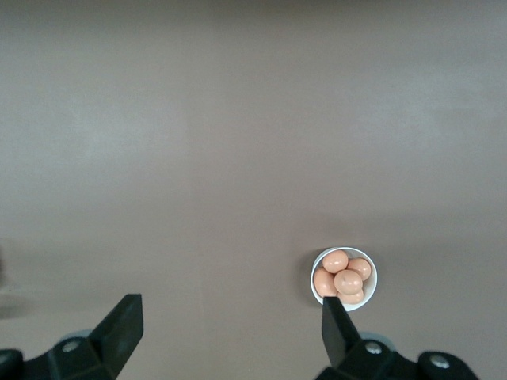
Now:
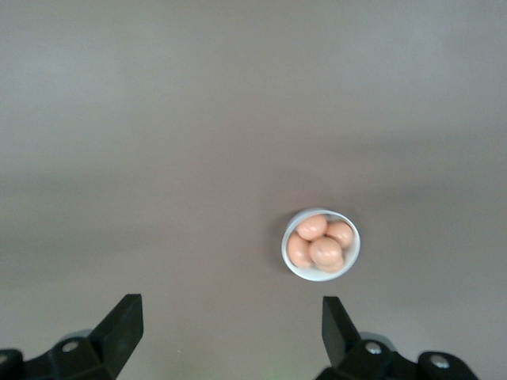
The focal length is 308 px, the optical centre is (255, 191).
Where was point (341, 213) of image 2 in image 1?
[361, 250]
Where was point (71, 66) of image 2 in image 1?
[150, 126]
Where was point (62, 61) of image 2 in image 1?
[145, 123]
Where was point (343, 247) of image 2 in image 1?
[363, 279]
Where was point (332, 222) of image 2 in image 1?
[353, 259]
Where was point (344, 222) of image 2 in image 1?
[364, 259]
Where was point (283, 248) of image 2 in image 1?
[311, 280]
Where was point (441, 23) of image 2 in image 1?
[433, 102]
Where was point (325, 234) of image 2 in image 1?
[347, 268]
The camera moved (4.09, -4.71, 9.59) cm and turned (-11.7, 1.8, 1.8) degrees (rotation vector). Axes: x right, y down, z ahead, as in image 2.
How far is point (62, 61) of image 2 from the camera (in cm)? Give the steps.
Match in image 1: (145, 123)
Lens distortion: small
Without the rotation = (145, 123) rotated by (11.7, -1.8, -1.8) degrees = (123, 56)
Disparity in x = 123 - 62 = 61 px
Pixels from centre = 123 - 255 = -132 px
Depth = (focal length · move right - pixels from centre · move ahead) / disparity = (308 · 4.09 - (-132) · 9.59) / 61 = (1259.72 - (-1265.88)) / 61 = 2525.6 / 61 = 41.4 cm
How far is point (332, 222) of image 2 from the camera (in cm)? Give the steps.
Match in image 1: (353, 259)
Lens distortion: small
Without the rotation = (353, 259) rotated by (11.7, -1.8, -1.8) degrees = (341, 192)
Disparity in y = 192 - 222 = -30 px
Pixels from centre = 192 - 191 = 1 px
Depth = (focal length · move down - pixels from centre · move ahead) / disparity = (308 · (-4.71) - 1 · 9.59) / (-30) = (-1450.68 - 9.59) / (-30) = -1460.27 / (-30) = 48.7 cm
